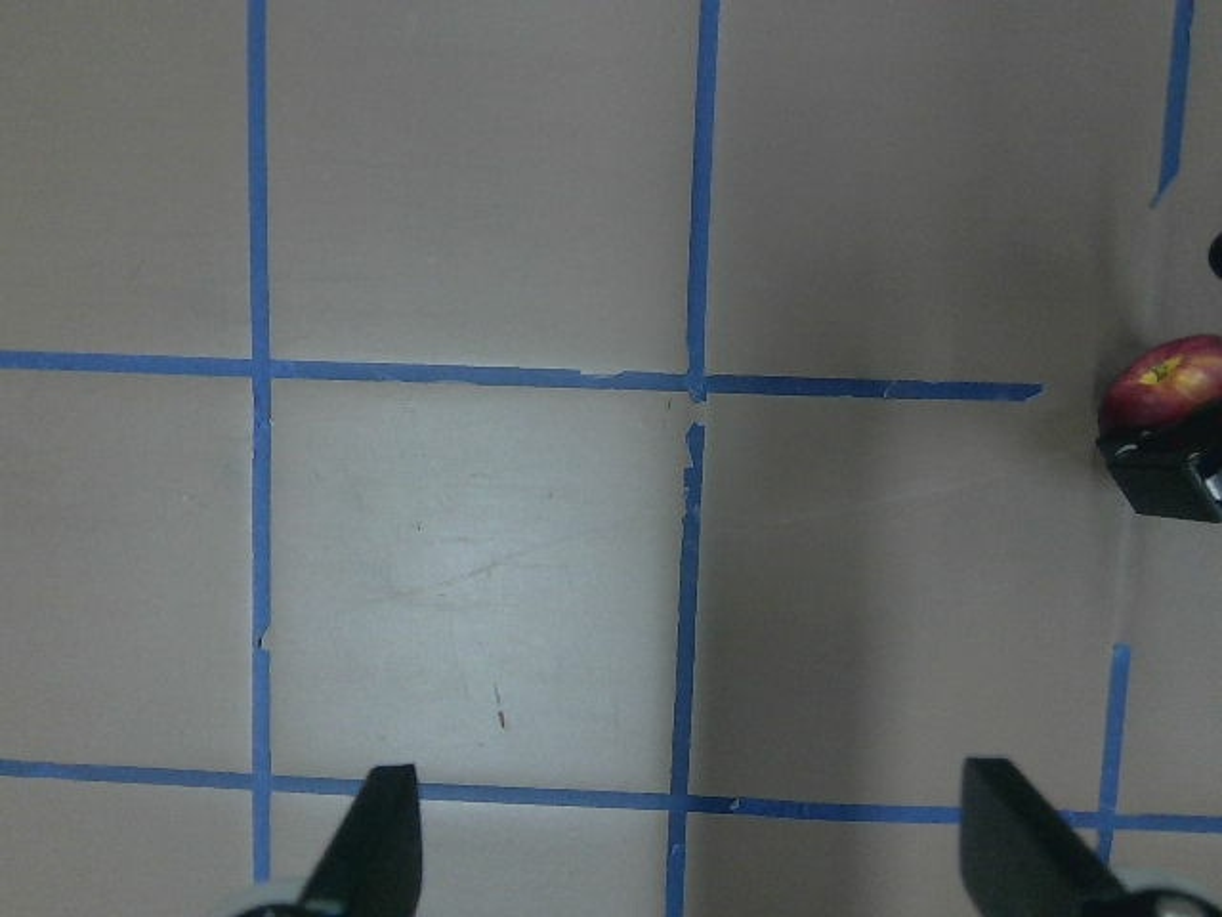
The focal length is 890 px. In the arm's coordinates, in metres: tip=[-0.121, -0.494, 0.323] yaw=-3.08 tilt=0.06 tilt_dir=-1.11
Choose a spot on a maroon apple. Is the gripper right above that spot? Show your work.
Maroon apple: at (1173, 377)
Where the gripper would land: (658, 532)
Error right in the image ≈ 0.244 m
Error up in the image ≈ 0.079 m
Image right, in the arm's axes = (cos(yaw), sin(yaw)) = (cos(-3.08), sin(-3.08)) = (-0.998, -0.062)
Image up, in the arm's axes = (-sin(yaw), cos(yaw)) = (0.062, -0.998)
Move = error right × image right + error up × image up = 0.244 × (-0.998, -0.062) + 0.079 × (0.062, -0.998) = (-0.239, -0.094) m
New position = tip + move = (-0.121, -0.494) + (-0.239, -0.094) = (-0.360, -0.588) m
Length of the move = √((-0.239)² + (-0.094)²) = 0.257 m
Lined up (within 0.02 m)? 0.257 ≥ 0.02, so no
